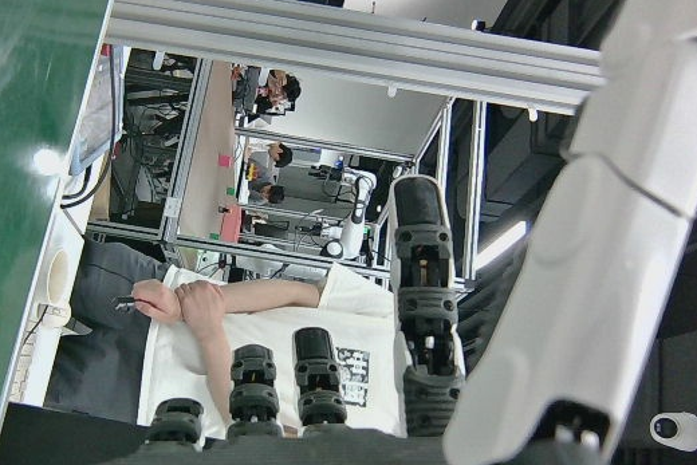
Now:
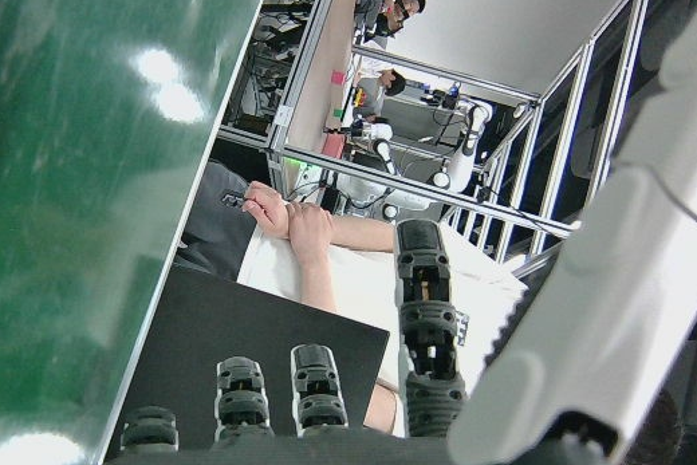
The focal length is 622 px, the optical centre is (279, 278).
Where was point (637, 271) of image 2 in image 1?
moved
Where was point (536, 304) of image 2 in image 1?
on the gripper
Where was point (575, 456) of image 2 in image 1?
on the gripper
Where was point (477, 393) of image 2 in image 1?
on the gripper
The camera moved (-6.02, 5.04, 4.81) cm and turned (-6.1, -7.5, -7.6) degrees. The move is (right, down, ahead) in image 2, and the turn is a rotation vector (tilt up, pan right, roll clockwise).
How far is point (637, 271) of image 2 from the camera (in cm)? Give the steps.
In image 1: it moved, so can't triangulate
Depth by eye ≈ 7.3 cm
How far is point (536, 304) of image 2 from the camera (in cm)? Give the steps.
In image 1: it moves with the camera, so can't triangulate
Depth by eye ≈ 8.1 cm
